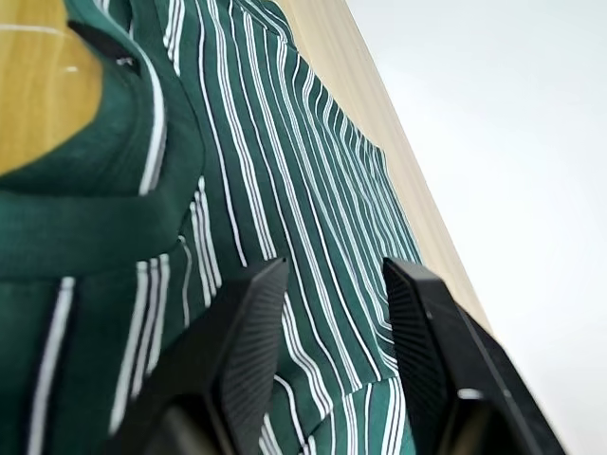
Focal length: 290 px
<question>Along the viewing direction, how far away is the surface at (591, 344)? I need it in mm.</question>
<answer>507 millimetres, roughly.</answer>
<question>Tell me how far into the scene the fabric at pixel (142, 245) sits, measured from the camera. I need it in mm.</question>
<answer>The depth is 111 millimetres.</answer>
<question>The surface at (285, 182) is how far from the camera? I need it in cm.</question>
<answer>I'd say 21.4 centimetres.</answer>
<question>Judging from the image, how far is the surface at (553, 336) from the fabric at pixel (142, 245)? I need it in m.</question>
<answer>Approximately 0.695 metres.</answer>
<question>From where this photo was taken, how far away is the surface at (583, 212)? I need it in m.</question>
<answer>About 0.509 metres.</answer>
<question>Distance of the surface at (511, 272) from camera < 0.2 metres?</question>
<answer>no</answer>
